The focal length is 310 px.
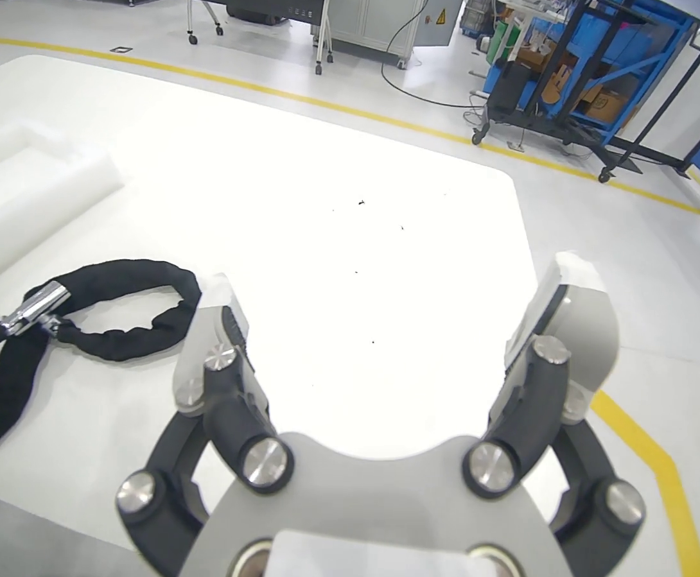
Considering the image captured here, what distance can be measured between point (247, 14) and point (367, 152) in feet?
11.77

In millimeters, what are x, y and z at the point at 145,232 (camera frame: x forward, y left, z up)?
(355, 234, 65)

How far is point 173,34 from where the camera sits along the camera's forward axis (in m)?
2.37

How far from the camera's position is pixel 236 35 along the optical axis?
258.1cm

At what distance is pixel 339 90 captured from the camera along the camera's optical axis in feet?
7.24

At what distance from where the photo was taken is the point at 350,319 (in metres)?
0.33

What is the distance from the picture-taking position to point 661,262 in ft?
4.91

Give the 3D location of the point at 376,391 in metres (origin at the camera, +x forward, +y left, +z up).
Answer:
(0.292, -0.028, -0.094)

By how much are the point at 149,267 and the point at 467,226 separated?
40.3 centimetres

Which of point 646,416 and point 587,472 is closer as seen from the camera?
point 587,472

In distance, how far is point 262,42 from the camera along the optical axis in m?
2.57

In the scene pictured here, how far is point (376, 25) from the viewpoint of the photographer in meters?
2.51

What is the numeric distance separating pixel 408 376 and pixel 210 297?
9.51 inches

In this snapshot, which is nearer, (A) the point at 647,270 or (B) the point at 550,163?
(A) the point at 647,270

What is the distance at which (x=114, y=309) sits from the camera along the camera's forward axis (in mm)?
301

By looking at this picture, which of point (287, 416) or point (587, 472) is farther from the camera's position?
point (287, 416)

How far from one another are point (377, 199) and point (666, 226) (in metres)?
2.38
